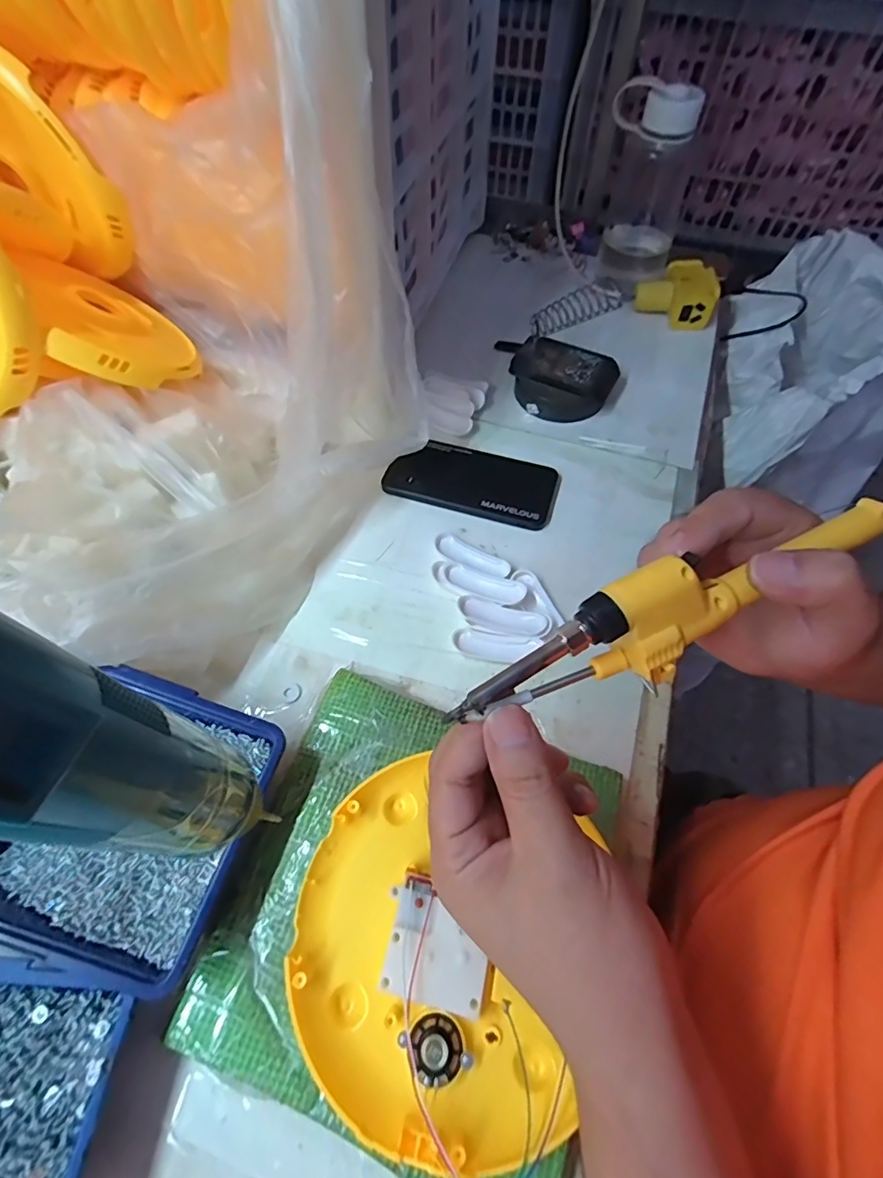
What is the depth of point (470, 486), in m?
0.478
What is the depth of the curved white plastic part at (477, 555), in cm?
44.2
